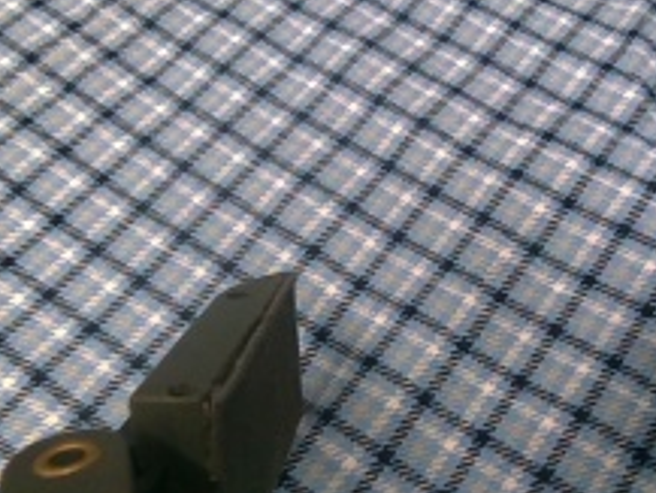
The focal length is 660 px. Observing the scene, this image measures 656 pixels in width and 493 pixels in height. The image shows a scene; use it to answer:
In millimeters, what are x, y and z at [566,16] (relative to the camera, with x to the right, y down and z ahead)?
(61, -59, 162)

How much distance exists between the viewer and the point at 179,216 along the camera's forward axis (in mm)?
158

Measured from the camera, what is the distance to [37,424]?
0.141 m

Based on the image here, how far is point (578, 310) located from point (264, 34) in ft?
0.340

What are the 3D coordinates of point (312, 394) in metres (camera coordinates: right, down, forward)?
(-0.003, 0.031, 0.136)

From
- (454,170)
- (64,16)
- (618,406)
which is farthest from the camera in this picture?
(64,16)

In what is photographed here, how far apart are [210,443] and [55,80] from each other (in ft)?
0.435

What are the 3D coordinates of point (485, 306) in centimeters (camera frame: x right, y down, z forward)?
(3.4, 1.3, 13.8)

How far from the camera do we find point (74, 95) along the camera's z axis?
0.172m

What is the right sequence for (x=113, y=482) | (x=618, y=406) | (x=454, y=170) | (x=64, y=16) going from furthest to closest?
1. (x=64, y=16)
2. (x=454, y=170)
3. (x=618, y=406)
4. (x=113, y=482)

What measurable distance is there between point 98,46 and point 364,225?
0.083 metres

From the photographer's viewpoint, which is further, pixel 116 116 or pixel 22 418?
pixel 116 116

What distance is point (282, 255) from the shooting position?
151mm

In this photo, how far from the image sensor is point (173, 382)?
2.87 inches

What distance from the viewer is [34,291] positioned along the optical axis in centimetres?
15.4

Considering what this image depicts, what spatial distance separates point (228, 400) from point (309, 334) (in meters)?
0.071

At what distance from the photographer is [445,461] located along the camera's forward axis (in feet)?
0.418

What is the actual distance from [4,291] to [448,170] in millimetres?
102

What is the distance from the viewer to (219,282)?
150 mm

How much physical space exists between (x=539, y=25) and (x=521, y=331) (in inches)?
3.15

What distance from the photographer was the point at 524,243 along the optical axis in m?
0.142

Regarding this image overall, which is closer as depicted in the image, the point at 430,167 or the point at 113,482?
the point at 113,482

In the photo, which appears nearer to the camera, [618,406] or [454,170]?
[618,406]
